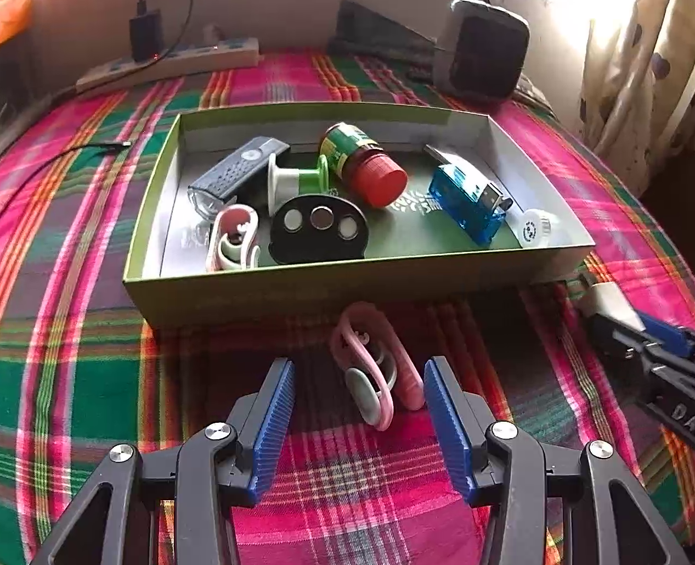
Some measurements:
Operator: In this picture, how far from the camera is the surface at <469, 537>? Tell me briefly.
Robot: It's 97 mm away.
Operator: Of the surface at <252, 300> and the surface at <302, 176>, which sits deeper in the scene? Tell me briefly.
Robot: That would be the surface at <302, 176>.
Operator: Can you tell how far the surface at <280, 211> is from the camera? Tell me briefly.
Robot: It's roughly 156 mm from the lens.
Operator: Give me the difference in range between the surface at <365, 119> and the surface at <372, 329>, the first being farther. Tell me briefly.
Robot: by 94 mm
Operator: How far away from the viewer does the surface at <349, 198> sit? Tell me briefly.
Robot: The camera is 200 mm from the surface at <349, 198>.
